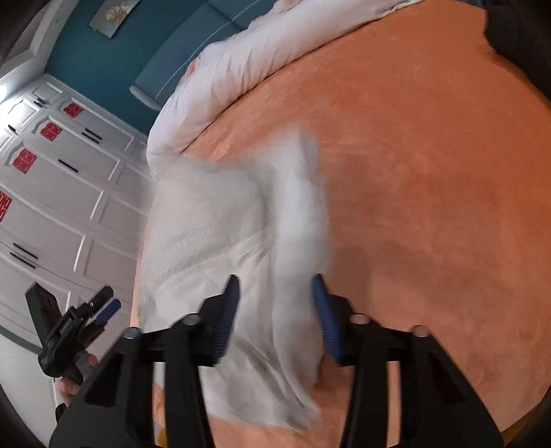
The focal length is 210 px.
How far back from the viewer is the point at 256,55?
560 mm

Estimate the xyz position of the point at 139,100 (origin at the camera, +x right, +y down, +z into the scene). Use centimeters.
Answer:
(-123.6, -110.7, 136.2)

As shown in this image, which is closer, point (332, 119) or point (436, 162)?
point (436, 162)

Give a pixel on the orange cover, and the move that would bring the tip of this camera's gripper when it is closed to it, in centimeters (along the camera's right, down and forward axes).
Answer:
[430,172], offset (16.3, -9.2, 5.2)

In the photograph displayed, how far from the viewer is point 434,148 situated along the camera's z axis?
0.184m

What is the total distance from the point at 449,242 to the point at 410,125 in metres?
0.164

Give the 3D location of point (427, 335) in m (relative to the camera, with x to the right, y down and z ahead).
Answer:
(0.059, 0.044, 0.060)

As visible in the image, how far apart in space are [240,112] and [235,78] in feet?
0.539

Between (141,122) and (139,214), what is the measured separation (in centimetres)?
93.7

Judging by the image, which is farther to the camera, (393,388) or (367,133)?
(367,133)

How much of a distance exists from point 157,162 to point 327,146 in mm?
948

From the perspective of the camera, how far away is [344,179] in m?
0.256

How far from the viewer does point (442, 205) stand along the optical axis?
162mm

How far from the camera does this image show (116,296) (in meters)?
1.004

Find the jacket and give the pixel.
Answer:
[214,224]

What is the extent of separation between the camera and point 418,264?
6.36 inches

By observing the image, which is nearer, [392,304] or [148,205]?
[392,304]

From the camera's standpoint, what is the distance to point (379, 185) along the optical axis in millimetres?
221

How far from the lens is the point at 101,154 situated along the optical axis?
1236 millimetres
